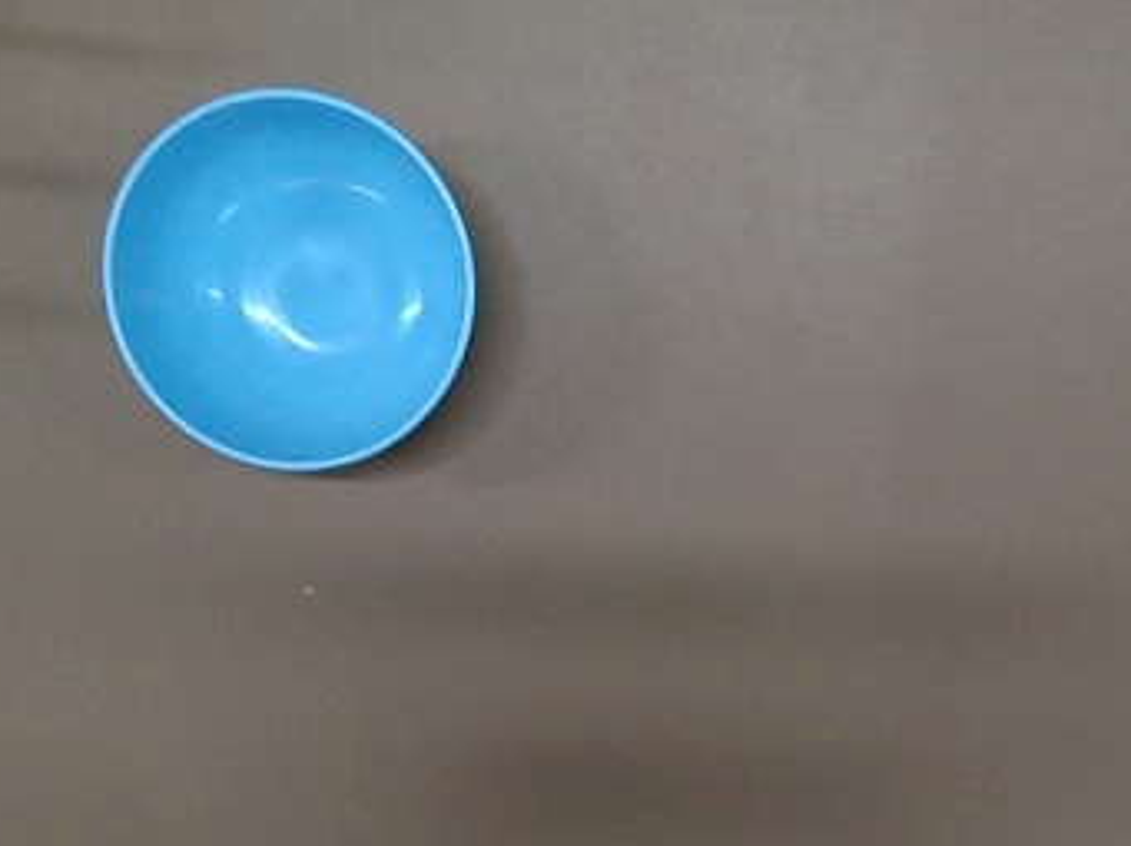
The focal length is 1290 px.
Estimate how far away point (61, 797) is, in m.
0.553
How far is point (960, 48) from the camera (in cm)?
49.4
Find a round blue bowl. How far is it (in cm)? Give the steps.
Position in the image: (286, 270)
Opposite edges: (288, 91), (288, 469)
Size in pixels = 469 − 91 = 378 px
Real size ≈ 13.5 cm
Distance from the camera = focal length × real size / size in pixels = 1290 × 13.5 / 378 = 46.1 cm
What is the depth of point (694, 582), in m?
0.534
